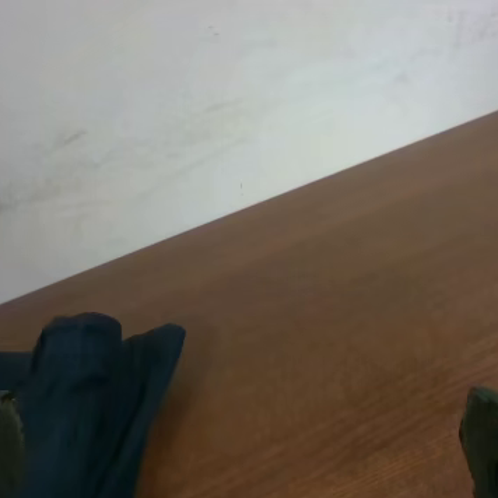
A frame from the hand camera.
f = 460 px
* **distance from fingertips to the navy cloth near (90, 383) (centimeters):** 22.1
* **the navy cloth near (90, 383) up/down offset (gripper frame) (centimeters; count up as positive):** -12.9
